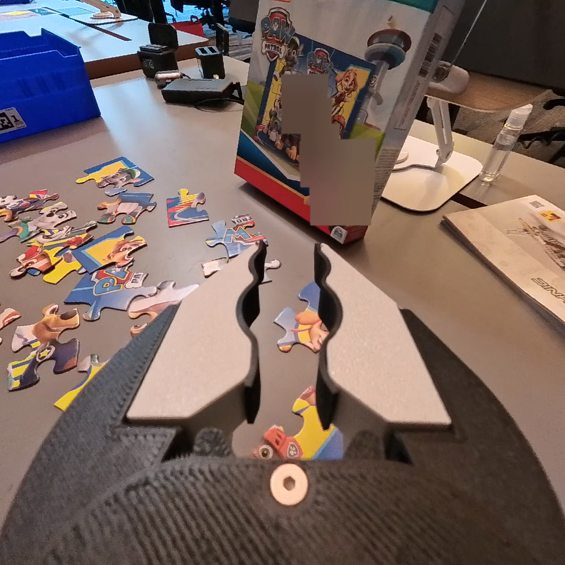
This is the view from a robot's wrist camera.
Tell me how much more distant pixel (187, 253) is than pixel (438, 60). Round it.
9 centimeters

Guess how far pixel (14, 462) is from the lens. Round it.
19 centimeters

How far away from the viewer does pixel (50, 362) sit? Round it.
24 centimeters

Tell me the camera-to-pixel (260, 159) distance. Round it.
34 centimeters

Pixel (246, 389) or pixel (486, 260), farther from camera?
pixel (486, 260)

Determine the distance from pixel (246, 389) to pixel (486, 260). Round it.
30 centimeters

